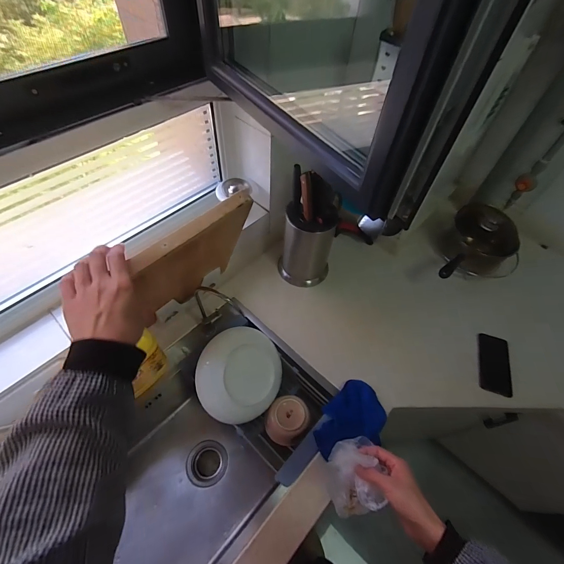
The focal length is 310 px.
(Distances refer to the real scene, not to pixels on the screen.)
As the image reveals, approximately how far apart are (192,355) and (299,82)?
777 mm

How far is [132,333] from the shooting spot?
34.5cm

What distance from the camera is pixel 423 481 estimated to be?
1486 mm

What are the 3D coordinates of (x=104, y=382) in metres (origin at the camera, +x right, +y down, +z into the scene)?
(-0.173, 0.097, 0.297)

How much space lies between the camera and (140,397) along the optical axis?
726 mm

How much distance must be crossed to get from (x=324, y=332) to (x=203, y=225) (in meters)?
0.808

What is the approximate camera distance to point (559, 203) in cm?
107.3

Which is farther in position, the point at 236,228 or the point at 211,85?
the point at 211,85

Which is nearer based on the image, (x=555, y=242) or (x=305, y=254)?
(x=305, y=254)

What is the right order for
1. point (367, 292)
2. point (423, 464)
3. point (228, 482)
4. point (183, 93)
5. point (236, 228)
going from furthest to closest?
point (423, 464) → point (367, 292) → point (228, 482) → point (183, 93) → point (236, 228)

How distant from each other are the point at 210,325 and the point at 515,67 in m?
0.958

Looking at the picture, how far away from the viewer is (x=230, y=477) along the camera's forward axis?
834mm

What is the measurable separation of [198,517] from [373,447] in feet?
1.808

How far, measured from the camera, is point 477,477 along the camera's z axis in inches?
52.45

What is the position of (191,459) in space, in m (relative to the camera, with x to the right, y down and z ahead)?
(-0.250, 0.494, 0.850)

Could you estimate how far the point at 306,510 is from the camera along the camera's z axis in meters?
0.617

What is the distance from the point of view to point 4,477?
263mm

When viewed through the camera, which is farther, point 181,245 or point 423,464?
point 423,464

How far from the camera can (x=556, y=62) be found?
777 millimetres

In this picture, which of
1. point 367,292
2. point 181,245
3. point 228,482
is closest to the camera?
point 181,245

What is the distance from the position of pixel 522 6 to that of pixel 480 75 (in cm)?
5.1

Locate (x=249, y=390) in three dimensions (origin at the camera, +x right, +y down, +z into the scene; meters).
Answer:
(-0.073, 0.247, 0.694)

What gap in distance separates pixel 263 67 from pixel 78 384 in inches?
25.48
